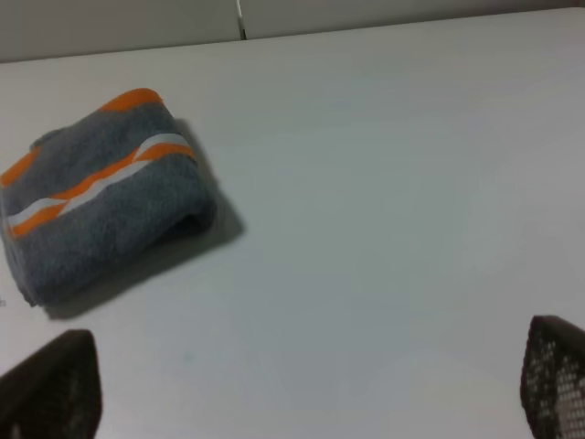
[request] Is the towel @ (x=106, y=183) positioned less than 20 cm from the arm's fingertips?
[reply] Nope
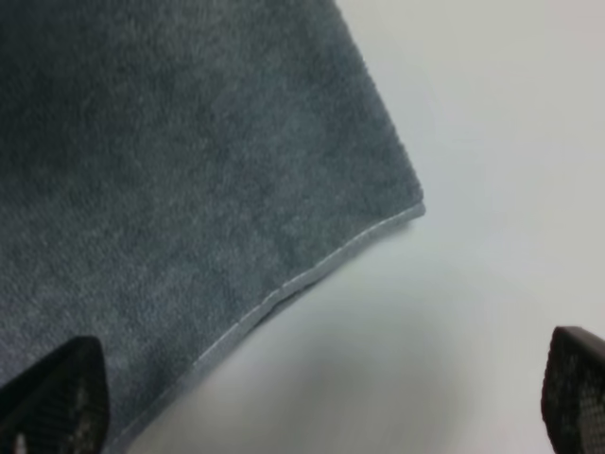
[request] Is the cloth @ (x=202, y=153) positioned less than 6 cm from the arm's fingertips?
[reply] Nope
